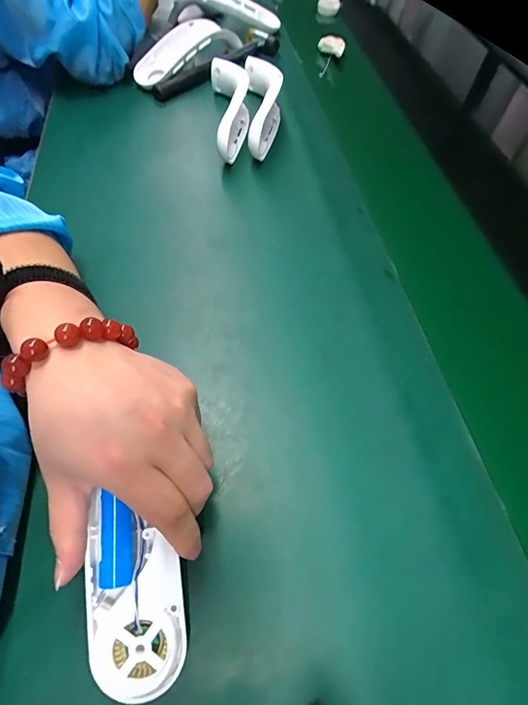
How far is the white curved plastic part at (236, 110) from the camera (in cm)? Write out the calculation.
Opposite edges: (229, 61), (230, 165)
Physical size ≈ 13.6 cm
Apparent size = sqrt((230 - 229)^2 + (165 - 61)^2) = 104 px
Focal length ≈ 360 px
Depth = focal length * physical size / apparent size = 360 * 13.6 / 104 = 47.1 cm
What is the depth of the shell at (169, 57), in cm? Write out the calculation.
Opposite edges: (136, 84), (208, 19)
Physical size ≈ 14.1 cm
Apparent size = sqrt((208 - 136)^2 + (84 - 19)^2) = 97 px
Depth = focal length * physical size / apparent size = 360 * 14.1 / 97 = 52.3 cm
